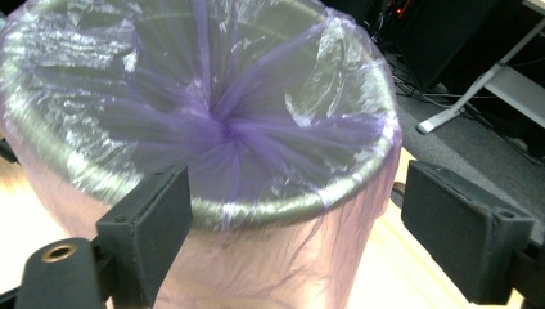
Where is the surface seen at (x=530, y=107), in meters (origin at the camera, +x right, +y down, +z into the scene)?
(1.349, -0.245, 1.450)

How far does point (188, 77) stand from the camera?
0.238m

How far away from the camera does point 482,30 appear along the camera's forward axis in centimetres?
136.9

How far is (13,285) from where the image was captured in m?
0.236

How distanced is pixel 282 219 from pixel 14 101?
0.432ft

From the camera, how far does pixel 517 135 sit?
1.698 m

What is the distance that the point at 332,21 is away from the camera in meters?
0.206

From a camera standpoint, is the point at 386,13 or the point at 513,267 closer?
the point at 513,267

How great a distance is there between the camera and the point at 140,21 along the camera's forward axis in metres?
0.196

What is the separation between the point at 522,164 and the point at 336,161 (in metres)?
2.035

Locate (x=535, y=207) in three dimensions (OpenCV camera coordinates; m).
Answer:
(1.336, 0.271, 1.410)

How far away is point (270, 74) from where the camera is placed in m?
0.226

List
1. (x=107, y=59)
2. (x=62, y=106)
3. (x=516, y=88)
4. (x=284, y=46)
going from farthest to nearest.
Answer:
(x=516, y=88)
(x=284, y=46)
(x=107, y=59)
(x=62, y=106)

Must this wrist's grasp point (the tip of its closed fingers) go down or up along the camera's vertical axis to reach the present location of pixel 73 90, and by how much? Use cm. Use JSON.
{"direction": "up", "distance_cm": 4.0}

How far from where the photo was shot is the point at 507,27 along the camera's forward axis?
4.598 feet

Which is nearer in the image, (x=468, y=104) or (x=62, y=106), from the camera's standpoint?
(x=62, y=106)

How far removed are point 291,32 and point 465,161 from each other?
1.656 meters

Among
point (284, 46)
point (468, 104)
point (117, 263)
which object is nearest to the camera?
point (117, 263)

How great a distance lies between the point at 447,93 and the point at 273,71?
1963 millimetres

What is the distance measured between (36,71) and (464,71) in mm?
2042

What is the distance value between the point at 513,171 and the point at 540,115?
1.057 ft

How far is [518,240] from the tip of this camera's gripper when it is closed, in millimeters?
70

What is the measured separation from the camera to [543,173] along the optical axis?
1.601m

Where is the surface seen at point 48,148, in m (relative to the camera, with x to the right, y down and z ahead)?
(-0.097, -0.002, 0.120)

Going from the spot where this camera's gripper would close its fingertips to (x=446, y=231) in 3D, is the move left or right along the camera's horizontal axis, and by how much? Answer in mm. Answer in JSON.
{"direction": "right", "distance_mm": 40}

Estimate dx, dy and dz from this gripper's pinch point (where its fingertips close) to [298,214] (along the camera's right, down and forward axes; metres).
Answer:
(0.003, 0.020, 0.012)

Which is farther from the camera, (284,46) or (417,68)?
(417,68)
